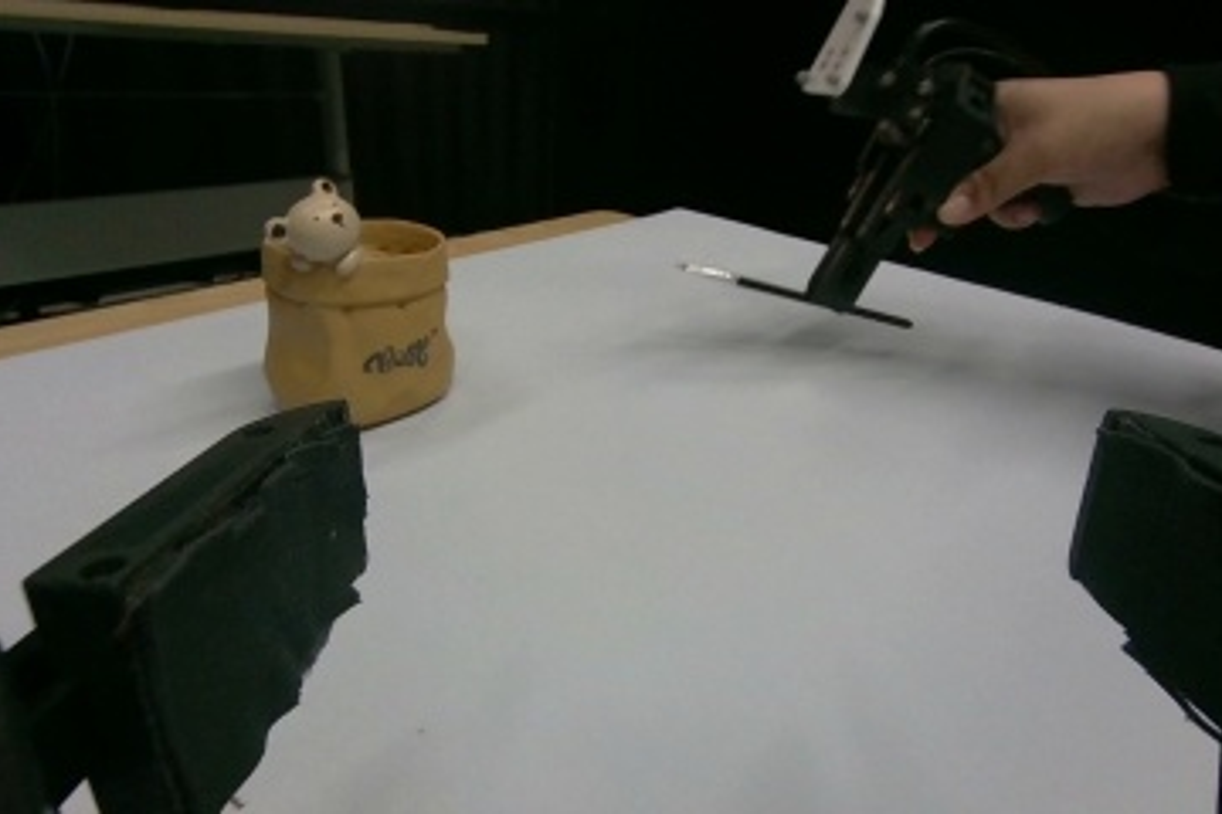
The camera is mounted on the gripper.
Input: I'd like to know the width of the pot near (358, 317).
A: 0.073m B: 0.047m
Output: A
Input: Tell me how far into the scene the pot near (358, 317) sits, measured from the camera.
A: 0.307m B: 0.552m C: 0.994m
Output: A
